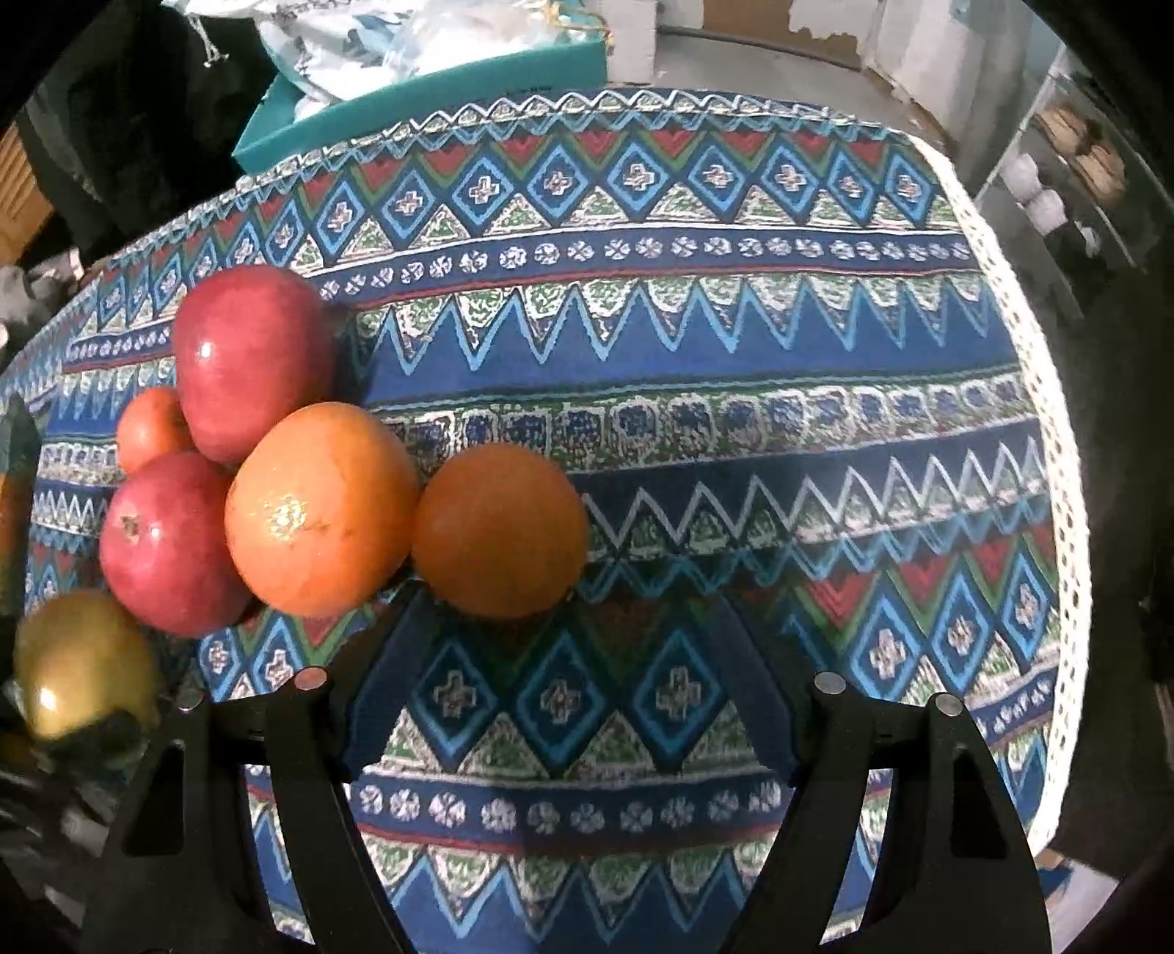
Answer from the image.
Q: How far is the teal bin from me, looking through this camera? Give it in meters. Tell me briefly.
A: It's roughly 0.259 m from the lens.
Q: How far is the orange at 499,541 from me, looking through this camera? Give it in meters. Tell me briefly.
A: It's roughly 0.105 m from the lens.
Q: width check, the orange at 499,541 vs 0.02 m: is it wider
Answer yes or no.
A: yes
